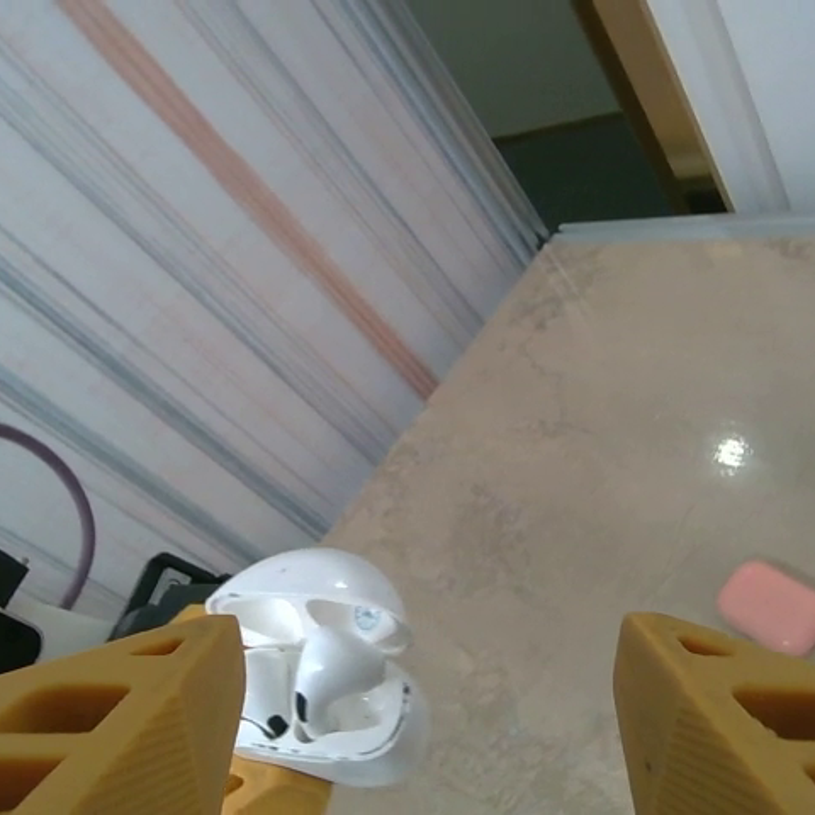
Describe the move, relative to the hand, that would put the fingertips at the white earbud at (340, 666).
(A) 2 cm to the left, then 3 cm down, then 3 cm forward
(B) 2 cm to the left, then 3 cm up, then 3 cm forward
Answer:
A
Could you estimate how far the pink case at (763, 603) is from the camera?
(A) 65 cm
(B) 40 cm
Answer:
B
lateral offset of the pink case at (763, 603) from the gripper fingers?
(A) 20 cm to the right
(B) 20 cm to the left
Answer:
A
